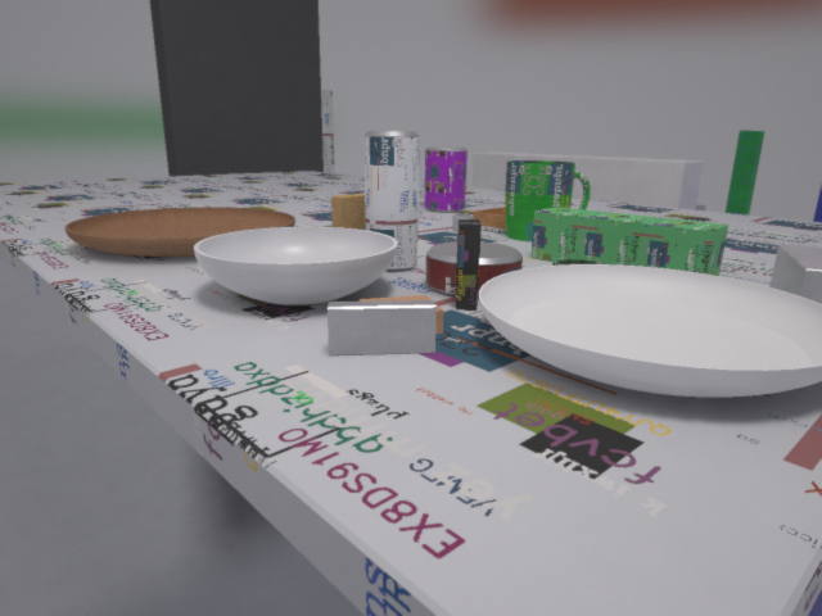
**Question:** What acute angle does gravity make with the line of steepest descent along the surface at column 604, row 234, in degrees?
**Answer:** 0

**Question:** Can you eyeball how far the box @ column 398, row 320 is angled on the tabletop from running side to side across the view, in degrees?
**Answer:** 6

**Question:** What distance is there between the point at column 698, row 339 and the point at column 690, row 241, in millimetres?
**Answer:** 187

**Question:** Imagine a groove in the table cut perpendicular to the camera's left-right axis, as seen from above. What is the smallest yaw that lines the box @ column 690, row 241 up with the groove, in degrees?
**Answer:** 48

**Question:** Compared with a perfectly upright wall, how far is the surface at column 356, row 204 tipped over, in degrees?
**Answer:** 0

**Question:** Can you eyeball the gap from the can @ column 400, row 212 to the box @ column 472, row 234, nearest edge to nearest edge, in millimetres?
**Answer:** 112

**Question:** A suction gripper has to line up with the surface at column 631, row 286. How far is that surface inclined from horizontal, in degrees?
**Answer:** 41

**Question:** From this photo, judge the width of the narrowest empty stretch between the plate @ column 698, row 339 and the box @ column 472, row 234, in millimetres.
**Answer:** 15

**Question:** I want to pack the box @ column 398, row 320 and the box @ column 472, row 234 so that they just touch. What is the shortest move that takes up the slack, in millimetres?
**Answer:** 82

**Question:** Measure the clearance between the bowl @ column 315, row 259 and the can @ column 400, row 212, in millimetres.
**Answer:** 14

